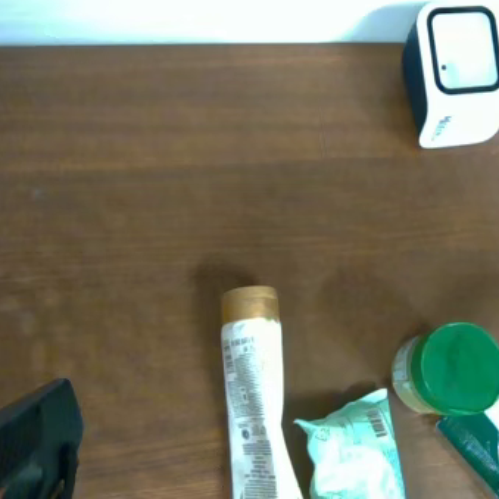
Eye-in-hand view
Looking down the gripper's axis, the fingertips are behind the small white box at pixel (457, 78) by 410 mm.
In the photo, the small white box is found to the right of the gripper.
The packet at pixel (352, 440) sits 298 mm from the gripper's fingertips.
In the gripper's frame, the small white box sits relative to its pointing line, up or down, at 5 mm up.
